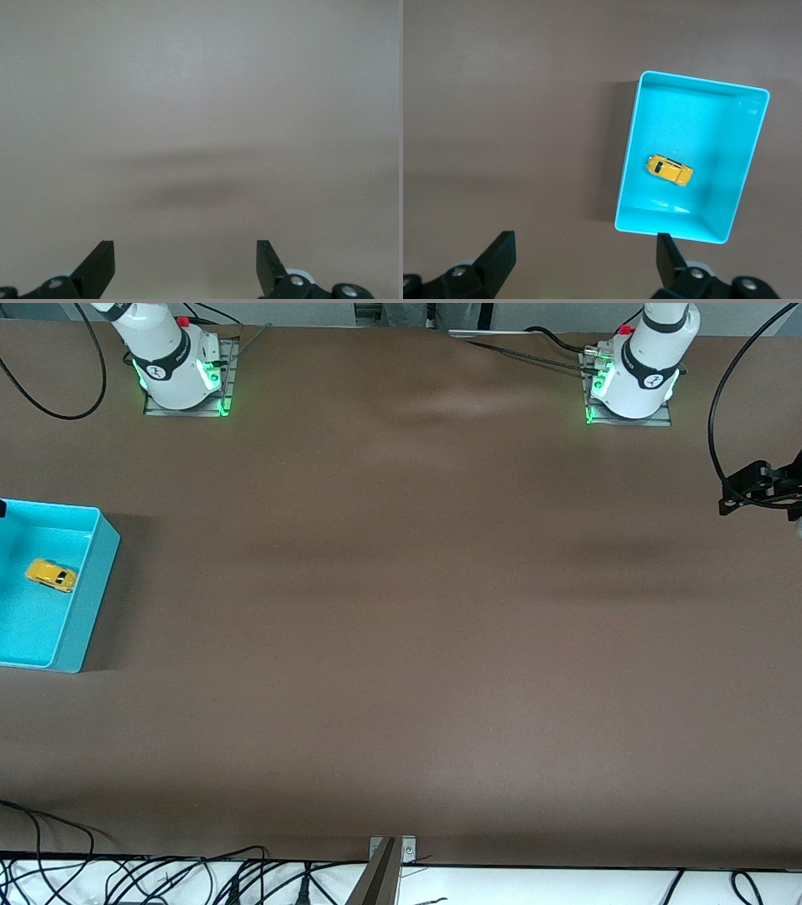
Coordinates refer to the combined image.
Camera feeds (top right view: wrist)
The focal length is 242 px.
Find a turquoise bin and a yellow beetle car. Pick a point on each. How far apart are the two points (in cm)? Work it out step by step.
Turquoise bin: pixel (702, 82), depth ≈ 44.8 cm
Yellow beetle car: pixel (669, 170), depth ≈ 53.9 cm
Gap in the image plane ≈ 17.5 cm
Depth gap = 53.9 − 44.8 = 9.1 cm
Distance = √(gap in the image plane² + depth gap²) = √(17.5² + 9.1²) = 19.7 cm
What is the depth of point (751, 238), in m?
0.60
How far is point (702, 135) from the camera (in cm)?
55.3
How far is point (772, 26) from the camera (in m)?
0.51
